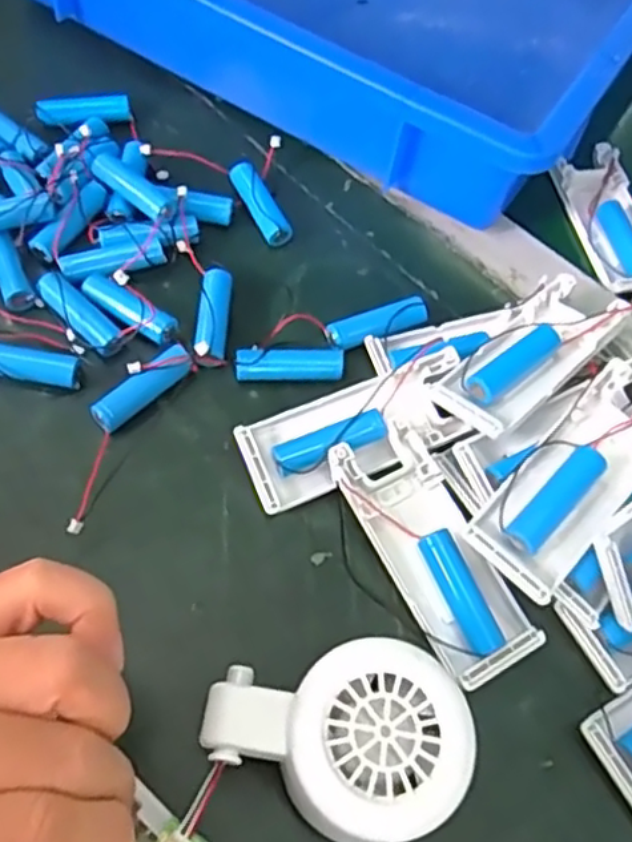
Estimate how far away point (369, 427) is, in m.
0.33
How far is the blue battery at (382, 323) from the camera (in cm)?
37.7
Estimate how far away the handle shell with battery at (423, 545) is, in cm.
31.4
